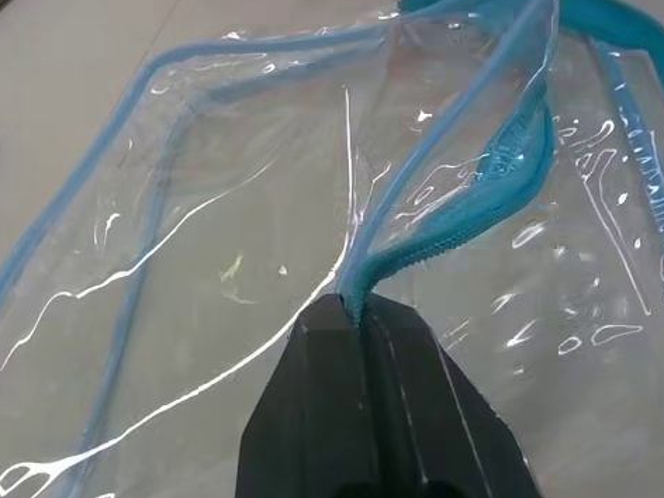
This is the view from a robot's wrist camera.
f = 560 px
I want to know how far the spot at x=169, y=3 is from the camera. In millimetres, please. From the viewpoint of this photo, the spot at x=169, y=3 is 336 millimetres away.
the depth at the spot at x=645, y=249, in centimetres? In camera coordinates, the spot at x=645, y=249 has a depth of 12.8 centimetres.
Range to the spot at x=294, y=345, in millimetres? The depth of the spot at x=294, y=345 is 75 millimetres.
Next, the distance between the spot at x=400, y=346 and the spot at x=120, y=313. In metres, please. The actual distance between the spot at x=400, y=346 and the spot at x=120, y=313 is close to 0.132 metres.
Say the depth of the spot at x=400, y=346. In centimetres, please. Seen from the camera, the spot at x=400, y=346 lies at a depth of 7.4 centimetres.
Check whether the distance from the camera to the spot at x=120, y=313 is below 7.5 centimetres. no
